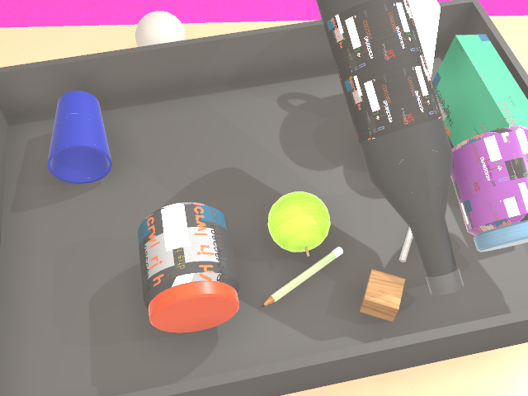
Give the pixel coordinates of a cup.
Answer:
(78, 132)

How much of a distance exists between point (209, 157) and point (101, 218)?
14.0 cm

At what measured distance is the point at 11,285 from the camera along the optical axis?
0.55 meters

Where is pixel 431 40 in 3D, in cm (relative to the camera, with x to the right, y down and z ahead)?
(17.5, -16.4, 57.2)

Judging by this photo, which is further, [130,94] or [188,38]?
[188,38]

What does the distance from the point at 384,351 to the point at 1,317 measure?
1.198 feet

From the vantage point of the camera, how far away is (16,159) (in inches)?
25.29

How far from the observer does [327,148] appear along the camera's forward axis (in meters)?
0.64

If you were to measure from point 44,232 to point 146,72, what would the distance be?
0.22 m

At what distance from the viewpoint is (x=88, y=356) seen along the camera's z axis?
513mm

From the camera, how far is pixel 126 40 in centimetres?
75.7

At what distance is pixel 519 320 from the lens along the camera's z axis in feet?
1.48

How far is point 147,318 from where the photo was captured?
533 mm

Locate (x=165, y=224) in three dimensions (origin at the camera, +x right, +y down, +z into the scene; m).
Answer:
(-0.088, 0.024, 0.491)

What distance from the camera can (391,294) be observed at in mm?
507

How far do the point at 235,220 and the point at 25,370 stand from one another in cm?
24.7

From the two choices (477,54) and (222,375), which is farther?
(477,54)

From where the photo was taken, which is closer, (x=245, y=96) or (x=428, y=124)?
(x=428, y=124)

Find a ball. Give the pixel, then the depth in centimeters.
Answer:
(159, 29), 68.0 centimeters
